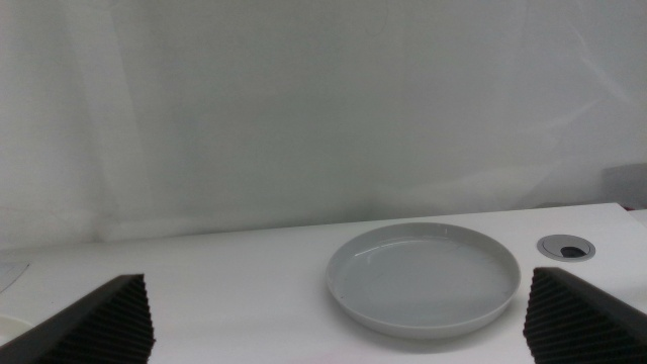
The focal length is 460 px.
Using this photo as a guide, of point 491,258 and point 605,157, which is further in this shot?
point 605,157

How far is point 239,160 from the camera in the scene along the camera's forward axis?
1.953ft

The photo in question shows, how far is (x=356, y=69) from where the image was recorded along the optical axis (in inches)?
21.67

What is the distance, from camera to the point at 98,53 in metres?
0.542

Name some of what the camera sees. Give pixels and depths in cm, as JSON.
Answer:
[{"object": "grey bowl", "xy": [422, 278], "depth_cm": 46.4}]

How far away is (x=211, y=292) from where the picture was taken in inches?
19.45

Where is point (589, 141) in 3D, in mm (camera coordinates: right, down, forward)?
(347, -52, 599)

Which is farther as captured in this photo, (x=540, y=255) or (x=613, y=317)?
(x=540, y=255)

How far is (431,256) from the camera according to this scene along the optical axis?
0.499 metres

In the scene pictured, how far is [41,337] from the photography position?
0.083 meters

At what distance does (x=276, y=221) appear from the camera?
0.630m

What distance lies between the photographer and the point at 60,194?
61.8 centimetres

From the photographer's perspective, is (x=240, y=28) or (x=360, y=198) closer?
(x=240, y=28)

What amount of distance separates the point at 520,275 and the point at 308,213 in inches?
11.34

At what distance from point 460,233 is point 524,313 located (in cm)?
13.1

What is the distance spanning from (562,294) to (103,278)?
1.823 feet

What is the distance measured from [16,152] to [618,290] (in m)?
0.702

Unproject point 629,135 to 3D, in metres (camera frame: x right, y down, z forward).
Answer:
(0.398, -0.059, 0.599)
